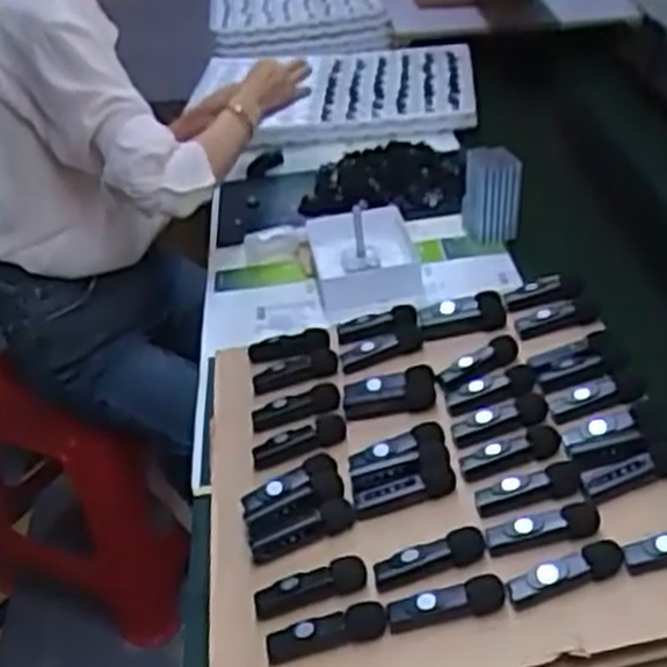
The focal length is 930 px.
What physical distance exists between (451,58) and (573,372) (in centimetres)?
112.7

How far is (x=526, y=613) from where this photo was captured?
48.3cm

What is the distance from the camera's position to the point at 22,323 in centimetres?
134.1

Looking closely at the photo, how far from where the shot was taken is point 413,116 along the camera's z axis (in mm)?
1506

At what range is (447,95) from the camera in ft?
5.028

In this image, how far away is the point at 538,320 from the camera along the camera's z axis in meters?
0.677

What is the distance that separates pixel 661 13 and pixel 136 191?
0.724 metres

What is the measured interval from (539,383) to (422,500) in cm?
12.0

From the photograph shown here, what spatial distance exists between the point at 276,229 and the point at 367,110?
358mm

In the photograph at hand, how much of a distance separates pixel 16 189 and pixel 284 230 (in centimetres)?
36.7

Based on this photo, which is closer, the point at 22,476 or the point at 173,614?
the point at 173,614

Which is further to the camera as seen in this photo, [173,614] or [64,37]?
[173,614]

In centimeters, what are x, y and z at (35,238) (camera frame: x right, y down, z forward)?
(-41.2, -13.1, 131.3)

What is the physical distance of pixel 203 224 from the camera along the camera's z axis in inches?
55.76

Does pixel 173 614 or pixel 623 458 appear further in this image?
pixel 173 614

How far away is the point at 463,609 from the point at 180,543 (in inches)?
50.66

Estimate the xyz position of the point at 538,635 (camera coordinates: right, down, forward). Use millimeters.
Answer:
(107, 157, 470)

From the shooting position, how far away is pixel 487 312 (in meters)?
0.703

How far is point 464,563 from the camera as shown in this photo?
0.514 metres

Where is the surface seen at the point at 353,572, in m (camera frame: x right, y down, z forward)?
(0.011, 0.136, 0.522)

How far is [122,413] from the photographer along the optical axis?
53.81 inches

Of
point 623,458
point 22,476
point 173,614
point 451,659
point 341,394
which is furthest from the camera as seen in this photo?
point 22,476

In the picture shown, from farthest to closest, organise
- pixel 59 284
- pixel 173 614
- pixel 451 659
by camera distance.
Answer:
pixel 173 614 → pixel 59 284 → pixel 451 659
